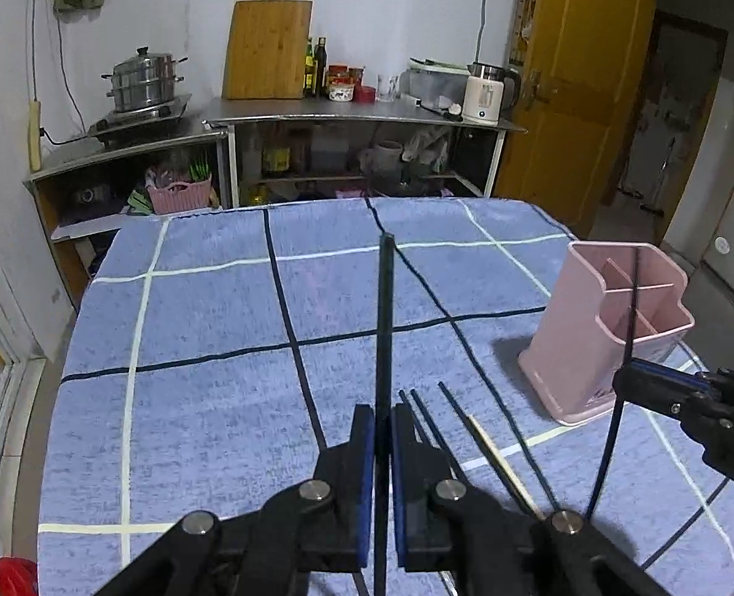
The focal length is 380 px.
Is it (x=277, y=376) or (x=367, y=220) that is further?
(x=367, y=220)

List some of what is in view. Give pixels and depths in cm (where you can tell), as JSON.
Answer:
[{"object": "single black chopstick", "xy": [384, 338]}, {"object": "chopsticks", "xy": [433, 421], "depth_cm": 30.4}]

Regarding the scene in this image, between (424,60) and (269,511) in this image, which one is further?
(424,60)

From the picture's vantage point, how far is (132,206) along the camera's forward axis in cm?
108.6

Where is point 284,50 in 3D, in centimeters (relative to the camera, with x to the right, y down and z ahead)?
(-33.1, -98.0, 123.9)

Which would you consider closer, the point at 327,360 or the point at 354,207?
the point at 327,360

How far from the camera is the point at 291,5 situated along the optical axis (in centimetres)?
113.9

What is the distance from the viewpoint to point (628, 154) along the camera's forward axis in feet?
8.83

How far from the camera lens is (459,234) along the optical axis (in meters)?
0.56

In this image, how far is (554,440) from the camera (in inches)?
11.42

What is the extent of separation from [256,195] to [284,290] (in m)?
1.26

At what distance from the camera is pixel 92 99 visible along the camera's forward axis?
1088mm

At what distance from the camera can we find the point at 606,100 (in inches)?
55.72

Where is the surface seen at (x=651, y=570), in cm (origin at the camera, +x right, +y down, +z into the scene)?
(23.2, 22.0, 18.0)

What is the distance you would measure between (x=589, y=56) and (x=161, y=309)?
1.88 m

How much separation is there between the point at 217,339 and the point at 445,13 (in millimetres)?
1724

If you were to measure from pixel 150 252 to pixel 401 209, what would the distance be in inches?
15.05

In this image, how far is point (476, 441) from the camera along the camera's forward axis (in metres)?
0.29
